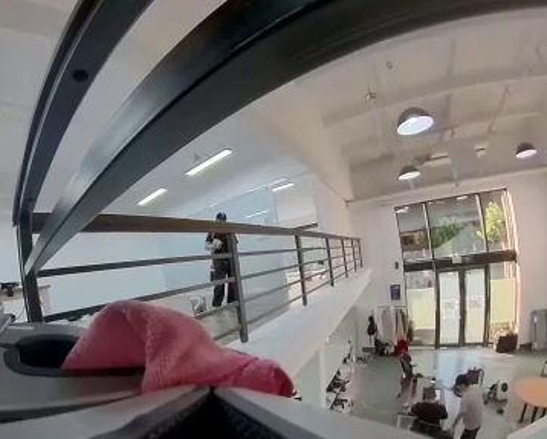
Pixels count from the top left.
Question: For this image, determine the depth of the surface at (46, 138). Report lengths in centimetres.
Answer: 25.0

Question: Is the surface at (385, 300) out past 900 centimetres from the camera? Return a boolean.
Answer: false

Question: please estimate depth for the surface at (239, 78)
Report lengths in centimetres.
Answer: 9.2

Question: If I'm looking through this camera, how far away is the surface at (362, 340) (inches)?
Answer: 248.3

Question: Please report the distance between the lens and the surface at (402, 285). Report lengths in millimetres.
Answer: 6246

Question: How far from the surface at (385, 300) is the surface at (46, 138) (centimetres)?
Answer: 743.1

